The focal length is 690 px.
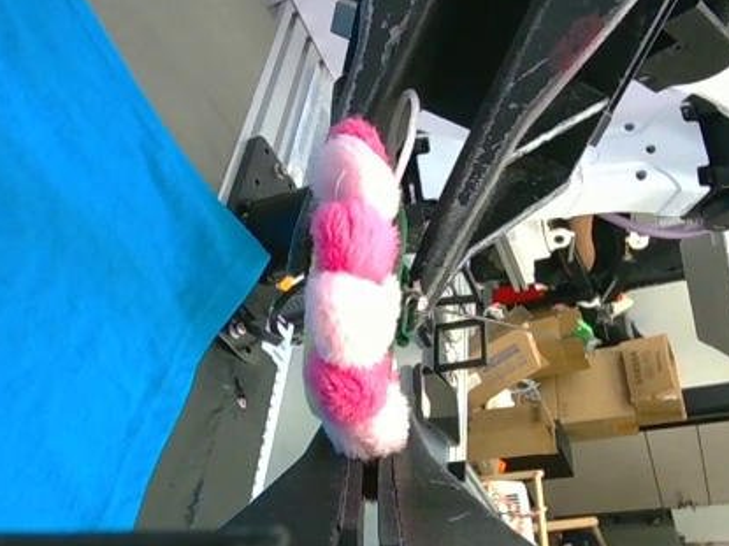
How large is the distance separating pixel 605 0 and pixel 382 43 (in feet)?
0.136

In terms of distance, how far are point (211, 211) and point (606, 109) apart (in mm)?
363

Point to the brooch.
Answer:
(350, 280)

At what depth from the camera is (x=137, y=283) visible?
41.5 centimetres

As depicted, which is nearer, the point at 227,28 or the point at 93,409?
the point at 93,409

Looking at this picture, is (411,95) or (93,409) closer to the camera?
(411,95)

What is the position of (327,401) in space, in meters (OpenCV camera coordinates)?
(-0.005, 0.019, 0.099)

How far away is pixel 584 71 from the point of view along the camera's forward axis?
16.4 cm

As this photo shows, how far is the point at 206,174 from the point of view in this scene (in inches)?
20.28

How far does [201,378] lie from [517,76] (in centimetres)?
36.2

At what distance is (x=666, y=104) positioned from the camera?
47.4 centimetres

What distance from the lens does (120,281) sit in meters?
0.401

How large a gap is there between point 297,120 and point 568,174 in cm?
53.0

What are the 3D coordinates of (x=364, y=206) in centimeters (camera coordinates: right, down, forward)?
(0.0, -1.0, 10.2)

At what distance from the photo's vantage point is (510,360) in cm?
305.0

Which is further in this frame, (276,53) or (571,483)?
(571,483)

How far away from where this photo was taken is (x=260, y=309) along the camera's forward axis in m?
0.515

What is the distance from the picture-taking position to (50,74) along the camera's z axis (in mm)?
387
